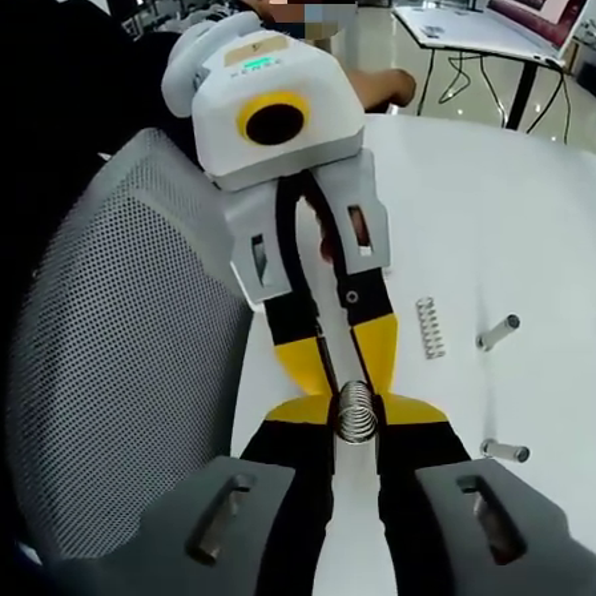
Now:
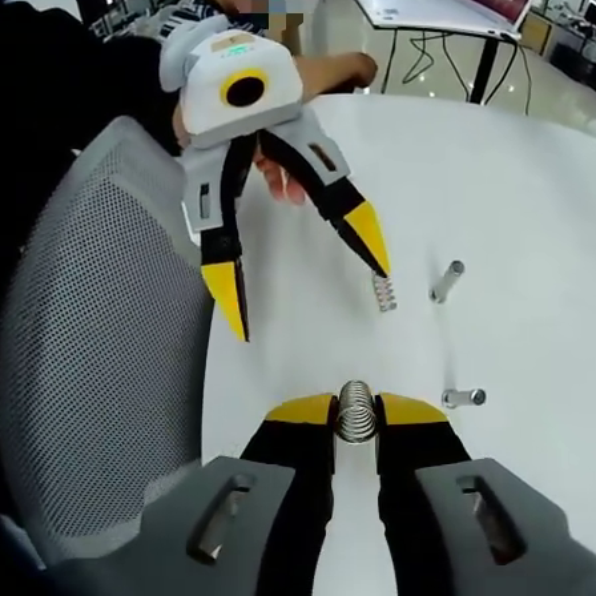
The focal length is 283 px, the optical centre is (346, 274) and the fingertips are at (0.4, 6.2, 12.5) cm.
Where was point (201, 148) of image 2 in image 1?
[231, 191]
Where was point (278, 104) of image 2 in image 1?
[321, 140]
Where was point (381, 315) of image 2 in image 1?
[427, 361]
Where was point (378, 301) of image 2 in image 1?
[425, 347]
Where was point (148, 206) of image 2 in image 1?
[177, 226]
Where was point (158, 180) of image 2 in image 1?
[190, 198]
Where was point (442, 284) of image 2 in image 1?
[491, 332]
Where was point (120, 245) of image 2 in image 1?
[145, 266]
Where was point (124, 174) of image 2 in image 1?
[151, 193]
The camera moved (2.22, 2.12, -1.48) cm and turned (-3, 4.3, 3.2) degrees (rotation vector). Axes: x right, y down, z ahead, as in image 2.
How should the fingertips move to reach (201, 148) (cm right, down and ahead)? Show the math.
Same point in image 1: (231, 191)
Lens distortion: too large to triangulate
Depth by eye ≈ 14.8 cm
Right of the camera ≈ -9.1 cm
Down from the camera ≈ -7.9 cm
Offset = (right, down, depth) - fingertips = (-9.1, -7.9, 14.8) - (0.4, 6.2, 12.5) = (-9.5, -14.1, 2.3) cm
Between the fingers? no
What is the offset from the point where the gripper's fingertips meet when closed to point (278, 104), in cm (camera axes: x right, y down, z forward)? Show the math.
Same point in image 1: (321, 140)
Lens distortion: too large to triangulate
Depth by eye ≈ 14.3 cm
Right of the camera ≈ -4.0 cm
Down from the camera ≈ -10.1 cm
Offset = (right, down, depth) - fingertips = (-4.0, -10.1, 14.3) - (0.4, 6.2, 12.5) = (-4.4, -16.3, 1.8) cm
Between the fingers? no
